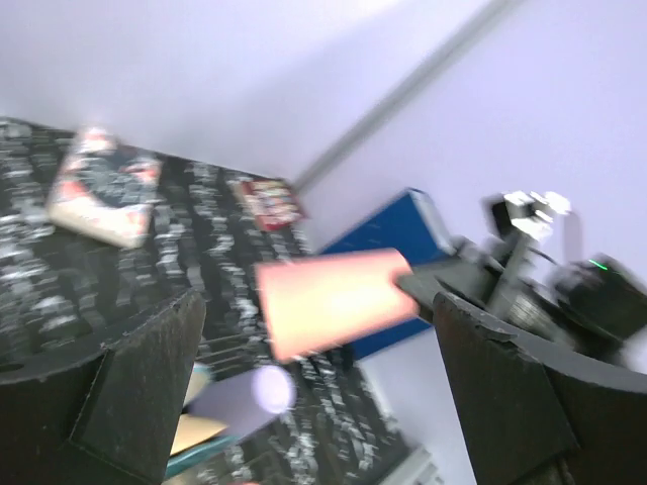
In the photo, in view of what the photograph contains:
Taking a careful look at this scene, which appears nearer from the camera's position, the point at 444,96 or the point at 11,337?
the point at 11,337

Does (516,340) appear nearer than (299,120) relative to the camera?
Yes

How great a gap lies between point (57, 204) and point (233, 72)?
0.364 metres

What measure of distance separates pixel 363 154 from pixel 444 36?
0.313 meters

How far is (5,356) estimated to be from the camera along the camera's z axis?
0.433 m

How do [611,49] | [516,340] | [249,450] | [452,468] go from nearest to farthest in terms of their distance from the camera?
[516,340]
[249,450]
[611,49]
[452,468]

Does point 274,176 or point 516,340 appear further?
point 274,176

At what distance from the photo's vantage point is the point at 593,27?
71.4 centimetres

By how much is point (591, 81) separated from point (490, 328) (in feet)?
2.700

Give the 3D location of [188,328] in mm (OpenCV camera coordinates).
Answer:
(-45, 27, 130)

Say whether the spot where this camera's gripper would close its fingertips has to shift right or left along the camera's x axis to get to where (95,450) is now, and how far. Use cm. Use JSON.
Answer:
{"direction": "left", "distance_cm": 4.4}

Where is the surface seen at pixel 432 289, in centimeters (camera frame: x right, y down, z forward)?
(8.8, 3.6, 32.4)

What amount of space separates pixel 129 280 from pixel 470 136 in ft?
2.348

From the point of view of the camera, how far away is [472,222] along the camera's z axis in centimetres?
83.6

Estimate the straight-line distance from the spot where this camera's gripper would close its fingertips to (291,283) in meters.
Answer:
0.160

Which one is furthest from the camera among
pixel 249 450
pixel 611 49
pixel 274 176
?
pixel 274 176

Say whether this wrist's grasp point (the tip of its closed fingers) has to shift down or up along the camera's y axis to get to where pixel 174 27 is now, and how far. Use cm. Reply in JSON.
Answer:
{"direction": "up", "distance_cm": 34.6}

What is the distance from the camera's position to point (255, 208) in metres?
0.898

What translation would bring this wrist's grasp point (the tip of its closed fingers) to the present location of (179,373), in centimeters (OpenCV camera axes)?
(-4.3, 2.0, -2.7)

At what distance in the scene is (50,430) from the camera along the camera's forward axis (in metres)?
0.064

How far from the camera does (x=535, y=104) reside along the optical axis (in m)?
0.768

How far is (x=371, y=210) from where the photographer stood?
98.3 centimetres

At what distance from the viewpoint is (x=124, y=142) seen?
0.738 m

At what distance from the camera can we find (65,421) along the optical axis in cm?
6.8

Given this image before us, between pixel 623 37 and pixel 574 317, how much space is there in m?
0.629

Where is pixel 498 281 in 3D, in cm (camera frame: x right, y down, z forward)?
(14.7, 3.0, 33.2)

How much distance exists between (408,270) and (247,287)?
1.573ft
